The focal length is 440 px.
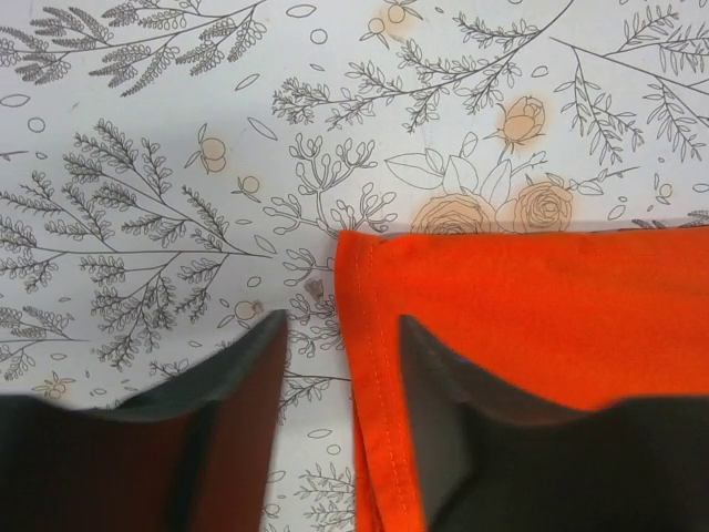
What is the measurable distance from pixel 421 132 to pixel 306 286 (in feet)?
0.266

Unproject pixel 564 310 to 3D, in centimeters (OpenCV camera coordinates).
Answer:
(9.5, 1.8, 18.9)

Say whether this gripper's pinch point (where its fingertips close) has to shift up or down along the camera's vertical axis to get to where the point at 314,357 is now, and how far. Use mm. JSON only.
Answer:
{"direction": "down", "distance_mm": 22}

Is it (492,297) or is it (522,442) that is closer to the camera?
(522,442)

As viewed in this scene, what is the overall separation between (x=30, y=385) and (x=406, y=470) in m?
0.176

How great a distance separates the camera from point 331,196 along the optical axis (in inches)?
7.19

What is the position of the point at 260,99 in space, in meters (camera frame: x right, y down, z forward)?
(-0.034, -0.068, 0.172)

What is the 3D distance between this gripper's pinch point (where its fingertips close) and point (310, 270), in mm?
46

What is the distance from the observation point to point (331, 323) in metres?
0.196

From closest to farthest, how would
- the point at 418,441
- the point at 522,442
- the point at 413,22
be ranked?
the point at 522,442, the point at 418,441, the point at 413,22

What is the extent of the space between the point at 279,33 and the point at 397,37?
46 mm

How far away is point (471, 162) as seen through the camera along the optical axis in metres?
0.183

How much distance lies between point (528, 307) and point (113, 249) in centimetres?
17.9

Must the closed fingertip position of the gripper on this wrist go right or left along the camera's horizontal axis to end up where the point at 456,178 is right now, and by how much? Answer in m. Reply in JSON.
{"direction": "right", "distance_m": 0.048}

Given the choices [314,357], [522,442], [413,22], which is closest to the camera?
[522,442]

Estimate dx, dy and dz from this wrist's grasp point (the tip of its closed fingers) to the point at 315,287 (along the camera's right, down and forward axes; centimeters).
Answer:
(-1.2, -1.0, 4.2)

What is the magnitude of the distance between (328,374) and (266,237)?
0.069 meters

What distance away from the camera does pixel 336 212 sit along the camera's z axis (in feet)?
0.605

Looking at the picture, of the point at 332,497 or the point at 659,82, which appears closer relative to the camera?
the point at 659,82

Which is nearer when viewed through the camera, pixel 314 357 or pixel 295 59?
pixel 295 59

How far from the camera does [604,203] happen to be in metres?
0.190

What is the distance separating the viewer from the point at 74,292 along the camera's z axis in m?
0.185

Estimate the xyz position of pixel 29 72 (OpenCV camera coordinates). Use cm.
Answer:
(-12.2, -7.6, 16.5)

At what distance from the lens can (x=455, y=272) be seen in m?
0.181

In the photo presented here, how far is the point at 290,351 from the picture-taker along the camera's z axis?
0.197 metres

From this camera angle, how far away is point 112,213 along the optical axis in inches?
7.04

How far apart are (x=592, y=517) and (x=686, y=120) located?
20.8 cm
